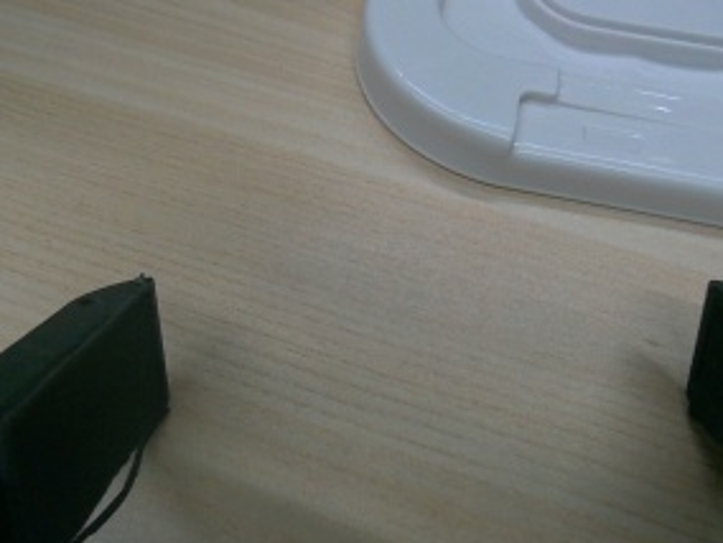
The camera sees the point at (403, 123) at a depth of 4.7in.
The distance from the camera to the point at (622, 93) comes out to 4.5in.
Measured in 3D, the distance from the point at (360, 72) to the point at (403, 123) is 0.8in.
